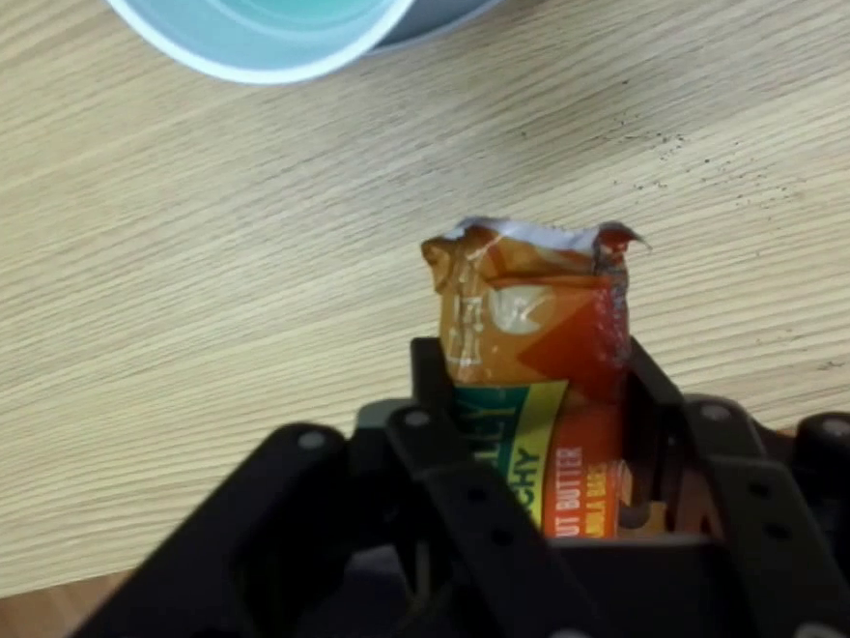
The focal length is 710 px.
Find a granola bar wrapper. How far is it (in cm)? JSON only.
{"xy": [529, 278], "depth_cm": 14.4}
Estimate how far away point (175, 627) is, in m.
0.082
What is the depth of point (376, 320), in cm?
33.5
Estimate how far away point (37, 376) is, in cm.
38.9
